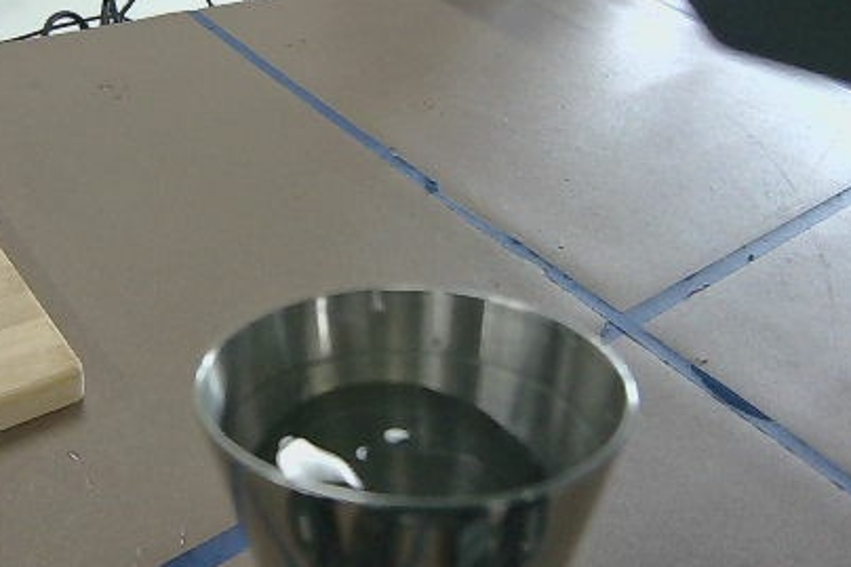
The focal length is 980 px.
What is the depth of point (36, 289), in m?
0.44
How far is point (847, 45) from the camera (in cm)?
6.7
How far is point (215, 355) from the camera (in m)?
0.12
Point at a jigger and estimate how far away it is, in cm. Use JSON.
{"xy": [475, 416], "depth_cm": 14.1}
